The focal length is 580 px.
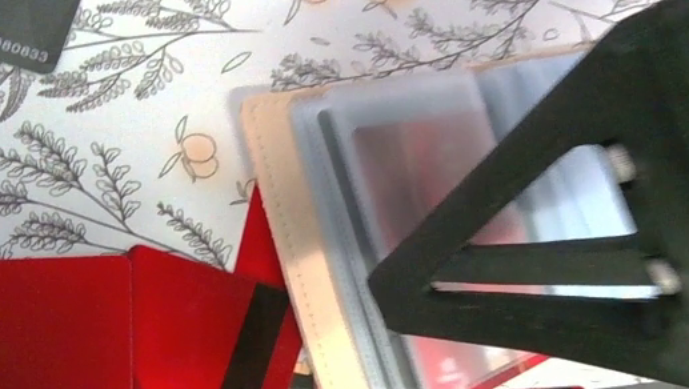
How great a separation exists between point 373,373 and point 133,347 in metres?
0.07

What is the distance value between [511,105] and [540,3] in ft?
0.17

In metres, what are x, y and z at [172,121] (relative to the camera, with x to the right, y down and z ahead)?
(-0.050, -0.021, 0.177)

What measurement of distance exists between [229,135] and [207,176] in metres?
0.01

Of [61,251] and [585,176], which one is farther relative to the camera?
[585,176]

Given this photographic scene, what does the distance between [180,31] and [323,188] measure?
2.54 inches

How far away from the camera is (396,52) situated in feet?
0.65

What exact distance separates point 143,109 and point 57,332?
6.5 cm

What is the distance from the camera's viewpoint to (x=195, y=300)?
6.55 inches

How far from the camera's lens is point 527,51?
0.21m

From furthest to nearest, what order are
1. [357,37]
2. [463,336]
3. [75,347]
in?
[357,37] → [75,347] → [463,336]

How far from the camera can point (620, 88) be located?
0.09 metres

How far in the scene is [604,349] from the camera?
104mm

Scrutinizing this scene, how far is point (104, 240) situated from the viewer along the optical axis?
16.6 centimetres

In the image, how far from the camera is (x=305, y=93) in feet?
0.60

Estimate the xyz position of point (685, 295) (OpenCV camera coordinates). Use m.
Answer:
(0.057, 0.017, 0.090)

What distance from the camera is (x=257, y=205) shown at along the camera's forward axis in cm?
17.7

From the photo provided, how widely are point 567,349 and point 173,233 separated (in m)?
0.11

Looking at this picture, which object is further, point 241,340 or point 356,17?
point 356,17

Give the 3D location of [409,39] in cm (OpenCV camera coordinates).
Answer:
(2.3, -5.4, 20.2)

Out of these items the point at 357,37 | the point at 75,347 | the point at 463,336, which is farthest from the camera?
the point at 357,37

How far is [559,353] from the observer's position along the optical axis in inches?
4.36

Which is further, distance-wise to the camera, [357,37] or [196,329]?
[357,37]
